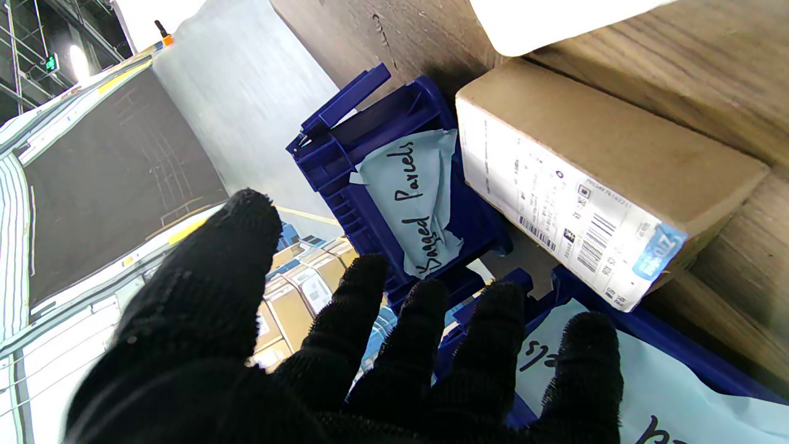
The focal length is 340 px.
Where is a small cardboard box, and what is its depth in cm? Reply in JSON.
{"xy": [620, 189], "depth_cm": 13.2}
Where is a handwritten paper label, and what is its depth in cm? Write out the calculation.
Pixel: (404, 170)
Edges: (394, 141), (460, 249)
Size in pixels = √((460 - 394)² + (249 - 141)²) = 127 px
Physical size ≈ 12.0 cm
Depth = focal length × physical size / size in pixels = 340 × 12.0 / 127 = 32.1 cm
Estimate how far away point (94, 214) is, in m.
0.698
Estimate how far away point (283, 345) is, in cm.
50.9
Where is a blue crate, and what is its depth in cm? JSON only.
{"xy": [333, 143], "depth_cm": 28.4}
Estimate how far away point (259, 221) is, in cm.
7.9
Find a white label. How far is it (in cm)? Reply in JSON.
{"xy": [593, 229], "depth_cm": 15.4}
